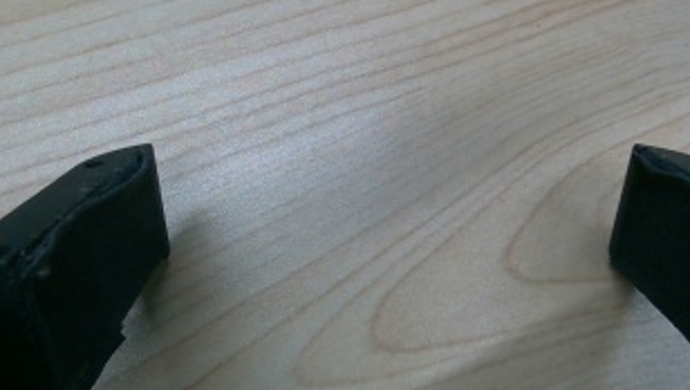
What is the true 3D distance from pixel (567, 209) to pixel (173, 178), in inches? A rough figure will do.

4 in.

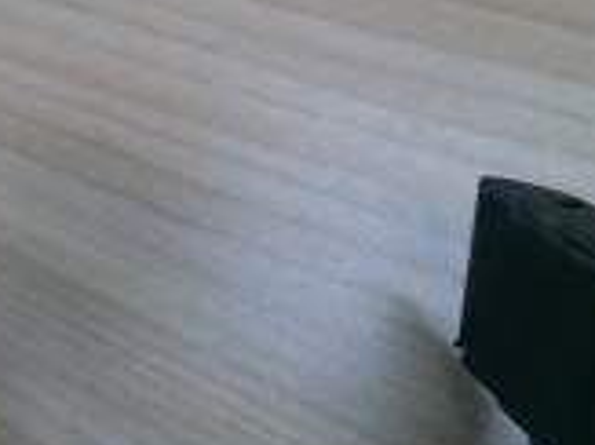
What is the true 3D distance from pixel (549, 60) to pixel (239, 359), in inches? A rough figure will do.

3 in.

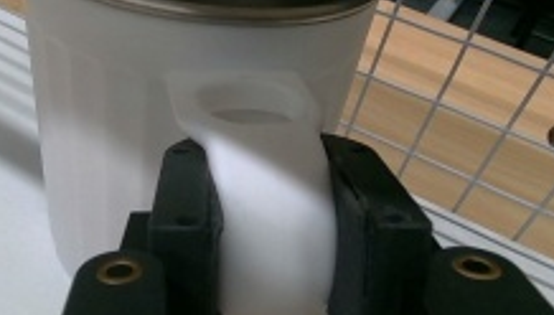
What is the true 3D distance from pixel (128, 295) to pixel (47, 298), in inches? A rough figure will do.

5 in.

